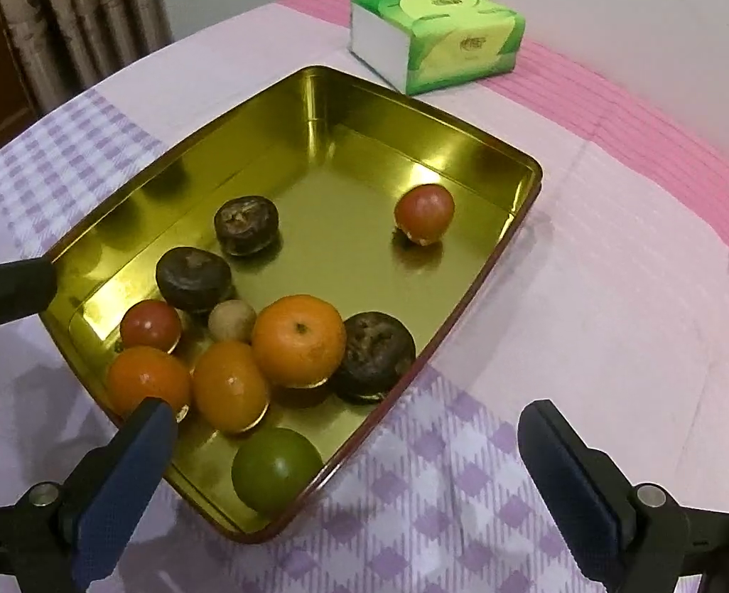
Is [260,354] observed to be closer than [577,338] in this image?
Yes

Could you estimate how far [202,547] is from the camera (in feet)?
0.524

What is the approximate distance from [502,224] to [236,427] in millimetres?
191

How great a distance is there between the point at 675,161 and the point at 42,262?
0.453 metres

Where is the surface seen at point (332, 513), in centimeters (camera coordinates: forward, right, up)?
(17.2, -1.3, -9.3)

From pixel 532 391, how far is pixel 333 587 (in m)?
0.131

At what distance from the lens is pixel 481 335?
0.220 m

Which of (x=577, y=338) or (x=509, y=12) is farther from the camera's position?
(x=509, y=12)

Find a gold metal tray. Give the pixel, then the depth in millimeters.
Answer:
(202,153), 241 millimeters

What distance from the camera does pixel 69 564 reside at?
0.155 feet

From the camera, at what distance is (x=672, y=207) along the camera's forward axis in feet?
0.919

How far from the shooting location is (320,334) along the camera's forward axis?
0.167 metres

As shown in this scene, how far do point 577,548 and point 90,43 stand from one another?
1239mm

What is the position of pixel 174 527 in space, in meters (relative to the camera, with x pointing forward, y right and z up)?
(0.163, -0.084, -0.104)

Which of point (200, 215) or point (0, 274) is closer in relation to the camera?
point (0, 274)

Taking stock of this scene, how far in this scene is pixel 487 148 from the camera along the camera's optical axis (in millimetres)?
238

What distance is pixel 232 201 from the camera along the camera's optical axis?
0.773ft

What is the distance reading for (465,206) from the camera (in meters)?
0.265

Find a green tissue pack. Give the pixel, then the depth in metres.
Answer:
(437, 39), 0.297 metres
